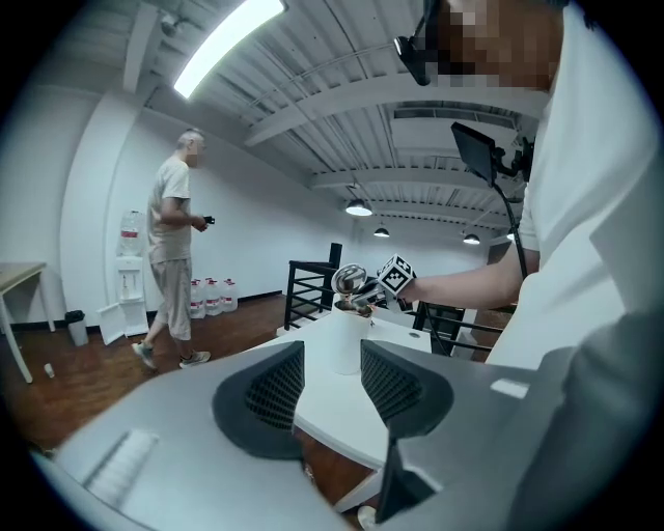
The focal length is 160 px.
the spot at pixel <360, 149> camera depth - 91.6 inches
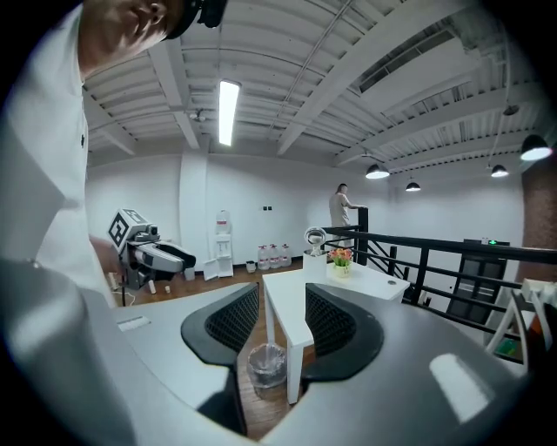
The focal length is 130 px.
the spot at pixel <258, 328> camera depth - 46.5 inches
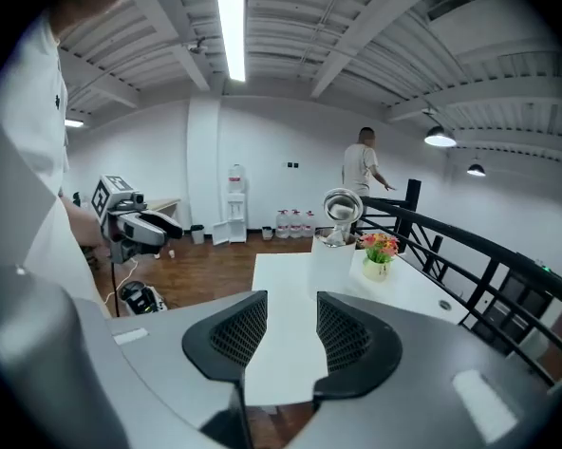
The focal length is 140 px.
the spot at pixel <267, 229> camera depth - 107.6 inches
